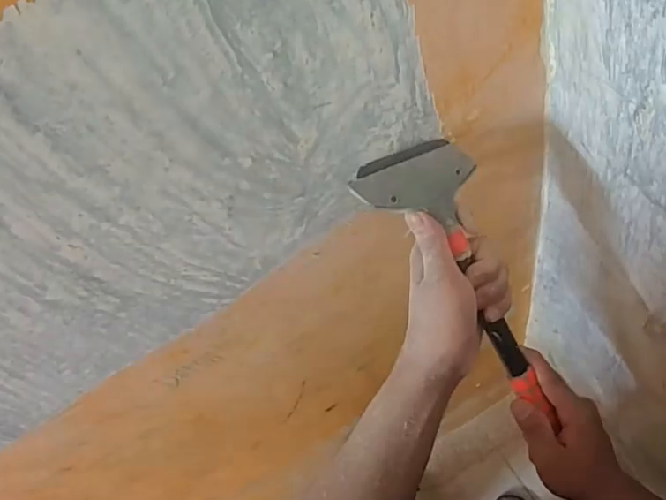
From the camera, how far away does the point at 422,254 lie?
38.8 cm

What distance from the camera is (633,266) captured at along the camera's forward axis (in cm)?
43.7

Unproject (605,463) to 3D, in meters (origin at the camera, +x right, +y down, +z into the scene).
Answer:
(0.226, 0.184, 0.392)

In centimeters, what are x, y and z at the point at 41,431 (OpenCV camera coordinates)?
(-29.6, 18.5, 47.1)

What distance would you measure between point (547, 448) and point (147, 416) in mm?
402

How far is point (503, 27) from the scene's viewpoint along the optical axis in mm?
334

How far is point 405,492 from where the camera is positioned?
0.398 m

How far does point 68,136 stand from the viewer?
0.256 meters

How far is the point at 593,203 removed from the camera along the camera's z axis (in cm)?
45.1

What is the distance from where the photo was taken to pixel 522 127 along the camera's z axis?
0.436 metres

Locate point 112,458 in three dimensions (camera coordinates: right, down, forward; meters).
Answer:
(-0.275, 0.258, 0.598)

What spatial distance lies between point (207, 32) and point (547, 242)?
506mm

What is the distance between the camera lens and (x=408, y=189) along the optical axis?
1.273 ft

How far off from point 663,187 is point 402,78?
0.198 meters

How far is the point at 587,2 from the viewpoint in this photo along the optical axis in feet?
0.943
